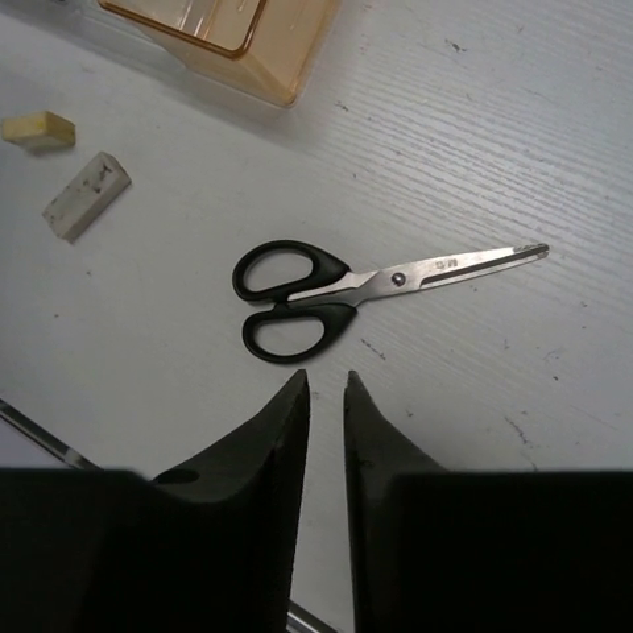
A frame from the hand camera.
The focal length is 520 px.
[INFO] jaw tip to the scissors @ (329, 296) distance: 121 mm
[INFO] sensor-to-tiny tan block @ (41, 131) distance: 288 mm
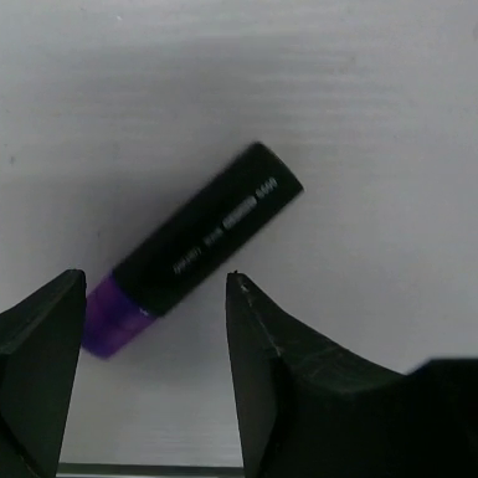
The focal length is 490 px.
[INFO] jaw tip to the marker @ (242, 199) distance: 43 mm
